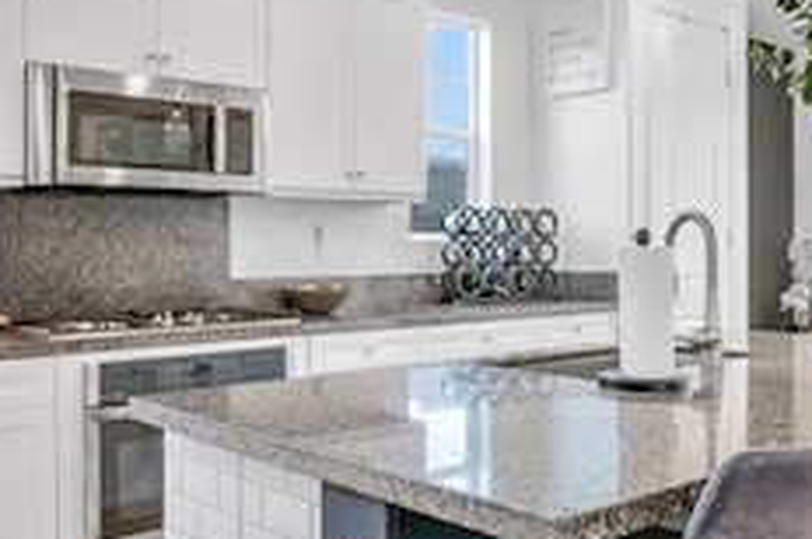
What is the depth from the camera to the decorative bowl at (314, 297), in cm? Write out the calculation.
Edges: (278, 295), (349, 295)
True span parallel to the image plane ≈ 29.8 cm
Apparent span = 349 - 278 = 71 px
Focal length ≈ 950 px
Depth = focal length × true span / apparent span = 950 × 29.8 / 71 = 398.7 cm
